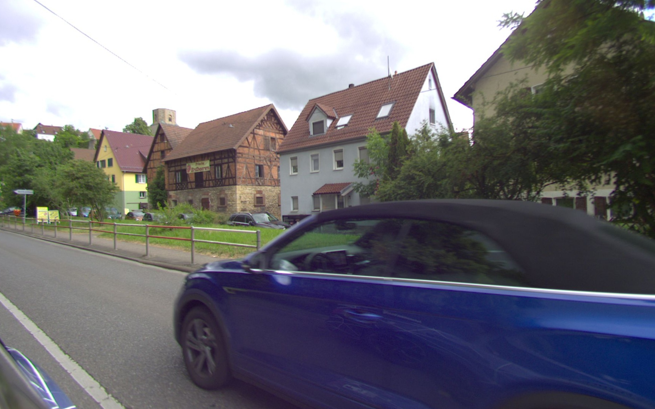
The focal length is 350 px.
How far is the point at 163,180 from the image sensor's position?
39145 mm

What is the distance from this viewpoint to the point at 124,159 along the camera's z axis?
189ft

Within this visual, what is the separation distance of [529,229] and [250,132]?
33.1 metres

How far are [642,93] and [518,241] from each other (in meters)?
5.30

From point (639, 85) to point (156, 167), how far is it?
43037 mm

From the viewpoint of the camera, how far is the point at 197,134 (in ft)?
131

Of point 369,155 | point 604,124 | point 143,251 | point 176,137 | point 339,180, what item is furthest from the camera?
point 176,137

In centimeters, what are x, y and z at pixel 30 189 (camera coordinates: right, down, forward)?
(-3046, -147, 3556)

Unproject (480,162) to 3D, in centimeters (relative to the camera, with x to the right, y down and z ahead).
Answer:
(308, -83, 718)

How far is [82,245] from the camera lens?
1391cm

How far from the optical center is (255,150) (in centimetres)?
3395

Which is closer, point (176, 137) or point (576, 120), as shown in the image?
point (576, 120)

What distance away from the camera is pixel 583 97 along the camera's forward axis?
5.97 meters

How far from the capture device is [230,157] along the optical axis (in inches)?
1271

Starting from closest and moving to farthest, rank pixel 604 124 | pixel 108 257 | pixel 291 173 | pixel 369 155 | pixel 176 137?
1. pixel 604 124
2. pixel 108 257
3. pixel 369 155
4. pixel 291 173
5. pixel 176 137

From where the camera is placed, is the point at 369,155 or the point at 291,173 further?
the point at 291,173

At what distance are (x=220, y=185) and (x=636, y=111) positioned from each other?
31.9m

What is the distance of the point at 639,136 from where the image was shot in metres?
4.62

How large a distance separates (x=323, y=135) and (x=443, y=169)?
55.8 ft

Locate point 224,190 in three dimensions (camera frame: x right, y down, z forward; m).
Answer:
(-9.64, -1.26, 32.89)

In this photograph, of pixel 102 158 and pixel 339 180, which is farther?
pixel 102 158

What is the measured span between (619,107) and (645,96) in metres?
0.95

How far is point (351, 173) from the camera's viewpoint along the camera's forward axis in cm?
2296
